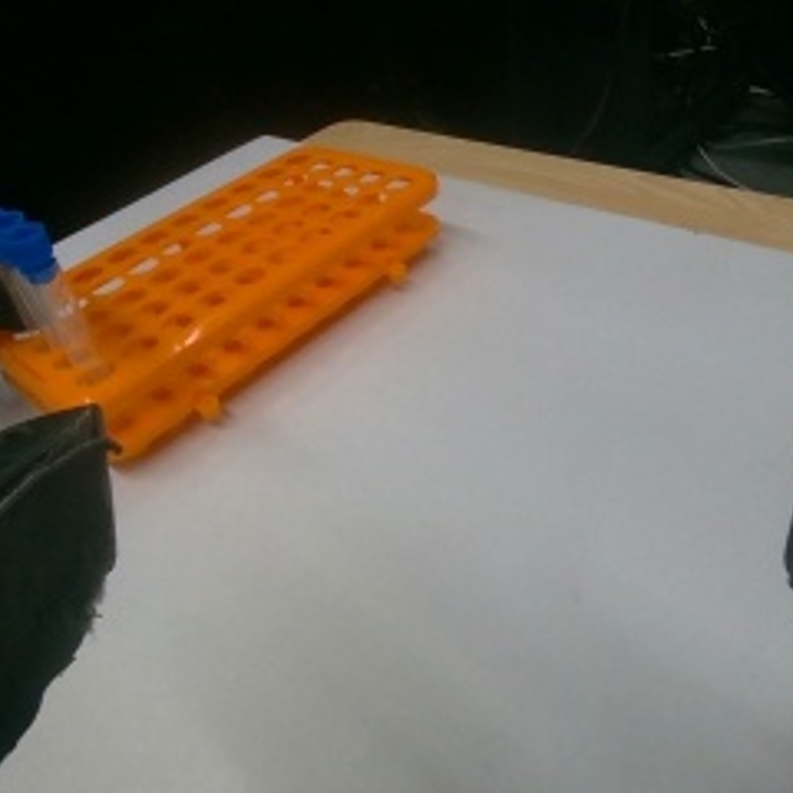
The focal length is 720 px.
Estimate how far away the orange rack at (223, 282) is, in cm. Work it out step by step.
Actual span ≈ 23.9 cm
Edge pixels: (34, 402), (434, 183)
Span in pixels = sqrt((434 - 34)^2 + (402 - 183)^2) = 456 px
Depth = focal length * actual span / span in pixels = 720 * 23.9 / 456 = 37.7 cm
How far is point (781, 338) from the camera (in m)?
0.327
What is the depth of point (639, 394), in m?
0.317
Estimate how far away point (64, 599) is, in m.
0.077
